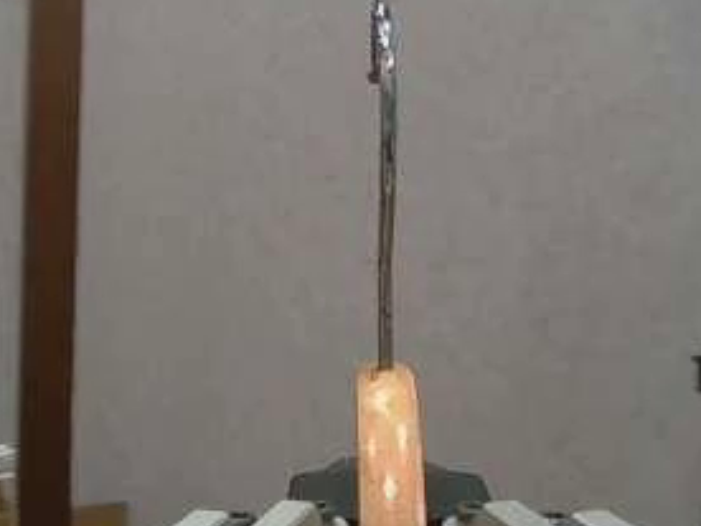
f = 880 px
Operator: I'm trying to figure out how much farther back the point at column 280, row 85 is than the point at column 669, row 34. Any idea? (Unit: m) Answer in a sentence.
Robot: Behind the point at column 669, row 34, at a greater camera distance, sits the point at column 280, row 85, by 0.491 metres.
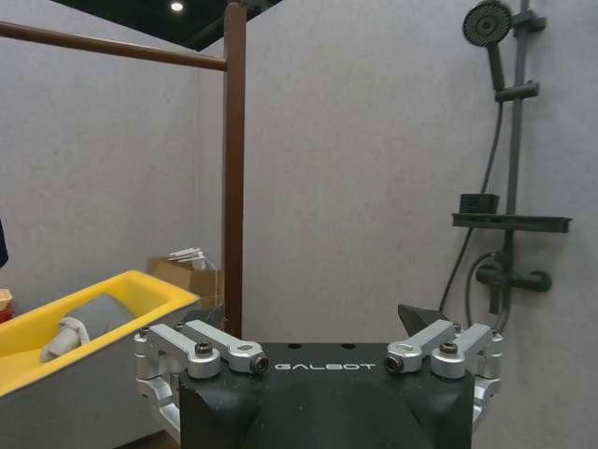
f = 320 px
Operator: I'm trying to figure out how much farther back the point at column 444, row 234 is than the point at column 546, row 84. Any idea? (Unit: m) Answer in a sentence.
Robot: Behind the point at column 546, row 84, at a greater camera distance, sits the point at column 444, row 234, by 0.190 metres.
